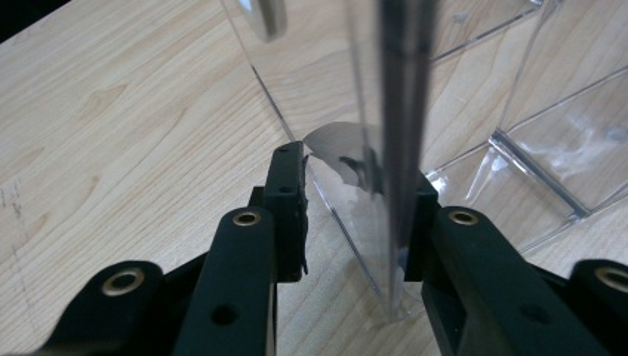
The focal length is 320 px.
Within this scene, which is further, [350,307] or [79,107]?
[79,107]

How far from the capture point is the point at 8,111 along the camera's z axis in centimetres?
24.3

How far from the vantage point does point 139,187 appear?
0.580 ft

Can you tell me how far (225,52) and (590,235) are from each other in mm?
220

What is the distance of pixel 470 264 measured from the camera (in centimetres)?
6.1

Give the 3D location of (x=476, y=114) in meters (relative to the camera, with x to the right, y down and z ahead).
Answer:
(0.078, -0.030, 0.154)

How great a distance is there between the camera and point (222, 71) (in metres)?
0.21

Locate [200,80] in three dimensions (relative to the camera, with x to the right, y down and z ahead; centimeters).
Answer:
(-7.5, -6.4, 21.1)

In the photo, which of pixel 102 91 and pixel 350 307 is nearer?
pixel 350 307

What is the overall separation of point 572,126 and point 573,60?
0.04m

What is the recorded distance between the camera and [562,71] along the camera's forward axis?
0.511ft

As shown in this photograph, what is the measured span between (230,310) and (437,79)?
0.16 metres

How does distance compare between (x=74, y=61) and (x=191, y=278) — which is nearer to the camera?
(x=191, y=278)

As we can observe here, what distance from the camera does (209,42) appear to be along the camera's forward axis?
0.23 metres

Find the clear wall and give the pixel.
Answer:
[396,111]

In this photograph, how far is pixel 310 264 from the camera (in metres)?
0.14

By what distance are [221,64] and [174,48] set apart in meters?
0.05

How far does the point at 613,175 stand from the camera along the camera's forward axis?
0.415 feet
